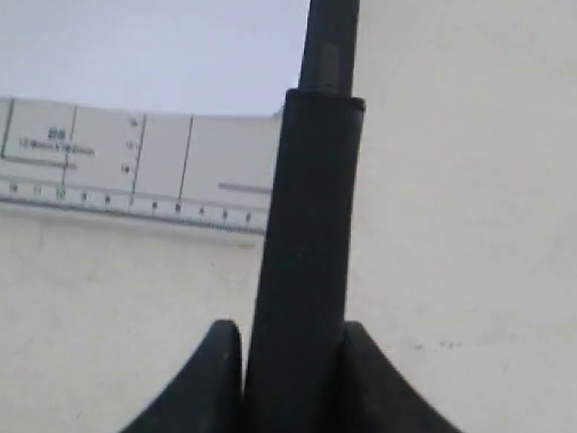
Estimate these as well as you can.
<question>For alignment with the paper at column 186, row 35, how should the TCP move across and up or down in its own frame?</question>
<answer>Left: 4.1cm; up: 5.6cm</answer>
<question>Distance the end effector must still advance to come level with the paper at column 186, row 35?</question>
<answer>15.3cm</answer>
